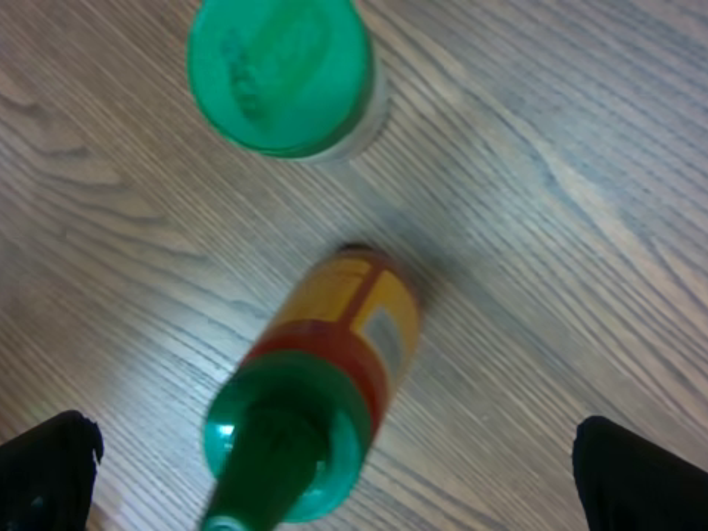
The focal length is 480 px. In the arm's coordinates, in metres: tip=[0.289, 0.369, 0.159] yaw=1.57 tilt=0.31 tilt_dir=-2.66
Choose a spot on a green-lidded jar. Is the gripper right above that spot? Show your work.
Green-lidded jar: pixel (285, 73)
Going straight down, the gripper lands at: (364, 373)
Error right in the picture ≈ -0.034 m
Error up in the picture ≈ 0.089 m
Picture right, in the arm's axes = (cos(yaw), sin(yaw)) = (cos(1.57), sin(1.57)) = (0.001, 1.000)
Picture up, in the arm's axes = (-sin(yaw), cos(yaw)) = (-1.000, 0.001)
Move = error right × picture right + error up × picture up = -0.034 × (0.001, 1.000) + 0.089 × (-1.000, 0.001) = (-0.089, -0.034) m
Goal = tip + move = (0.289, 0.369) + (-0.089, -0.034) = (0.200, 0.335) m
Length of the move = √((-0.089)² + (-0.034)²) = 0.095 m
Lined up (within 0.02 m)? 0.095 ≥ 0.02, so no
